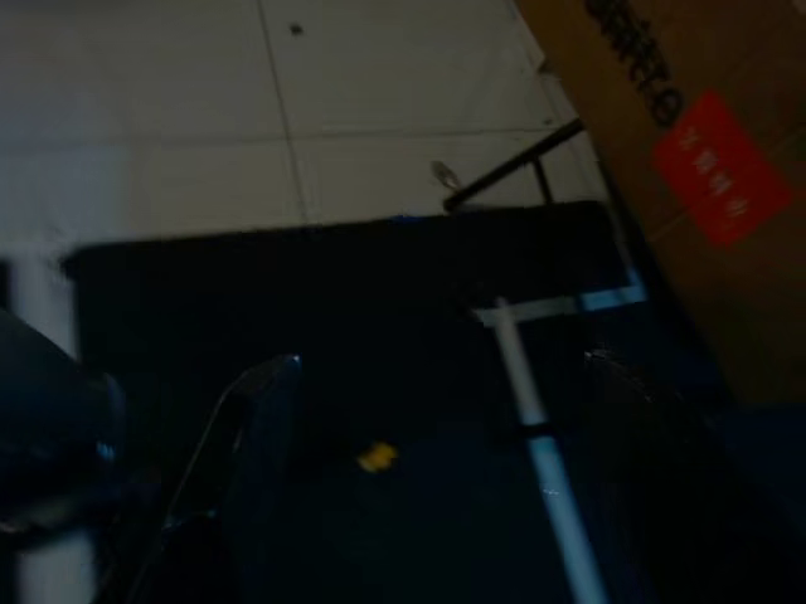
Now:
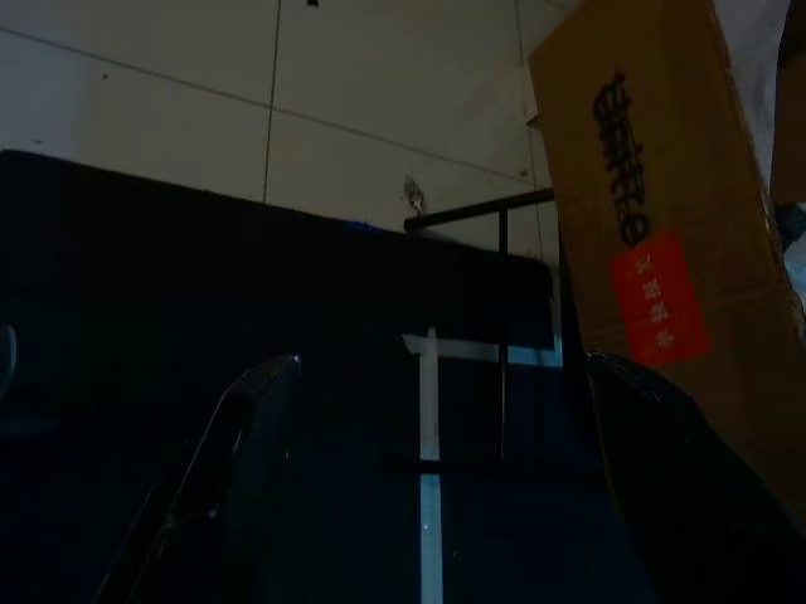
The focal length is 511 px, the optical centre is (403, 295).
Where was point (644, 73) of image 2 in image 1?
out of view
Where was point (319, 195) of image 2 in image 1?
[354, 203]
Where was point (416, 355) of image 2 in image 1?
[491, 328]
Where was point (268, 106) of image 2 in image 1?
[285, 137]
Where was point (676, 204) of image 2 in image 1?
[703, 62]
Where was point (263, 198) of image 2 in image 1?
[305, 220]
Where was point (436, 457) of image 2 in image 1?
[543, 419]
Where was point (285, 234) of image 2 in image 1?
[332, 248]
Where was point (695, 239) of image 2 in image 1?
[736, 89]
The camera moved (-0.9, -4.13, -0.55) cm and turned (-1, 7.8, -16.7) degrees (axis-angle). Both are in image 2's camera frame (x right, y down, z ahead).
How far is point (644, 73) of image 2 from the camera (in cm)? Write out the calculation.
In image 1: out of view, so can't triangulate
Depth ~ 42.5 cm
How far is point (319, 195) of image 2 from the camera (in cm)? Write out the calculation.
In image 1: (354, 203)
Lens distortion: small
Corrected for the turn = (354, 203) rotated by (1, -7.8, 16.7) degrees = (314, 171)
Parallax in y = 171 - 195 = -24 px
Pixels from centre = 171 - 295 = -124 px
Depth = (focal length * move down - pixels from centre * move ahead) / parallax = (511 * (-4.13) - (-124) * (-0.55)) / (-24) = (-2110.43 - 68.2) / (-24) = -2178.63 / (-24) = 90.8 cm
